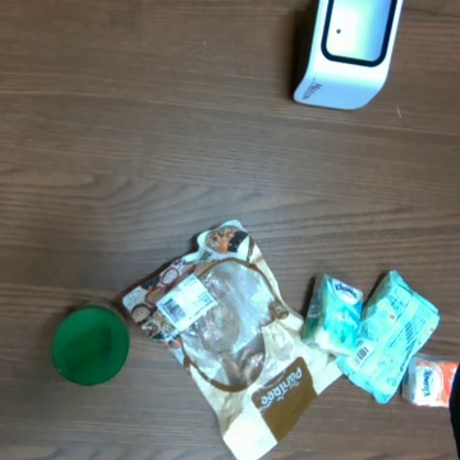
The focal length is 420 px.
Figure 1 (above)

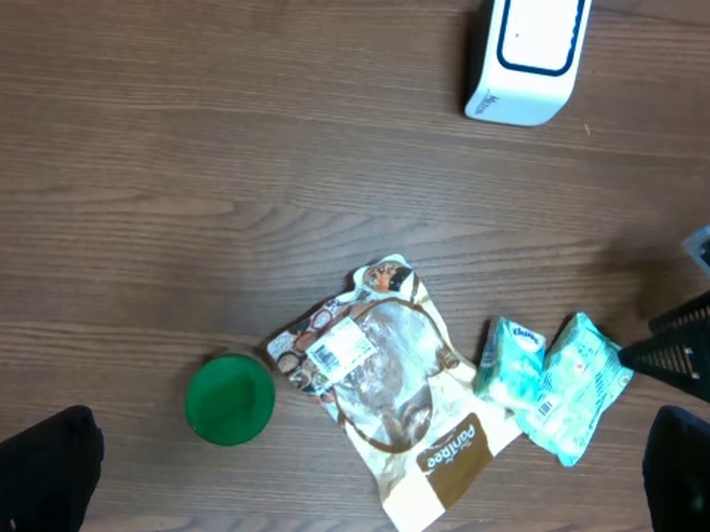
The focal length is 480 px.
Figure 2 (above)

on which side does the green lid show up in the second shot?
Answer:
left
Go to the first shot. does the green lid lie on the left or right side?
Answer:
left
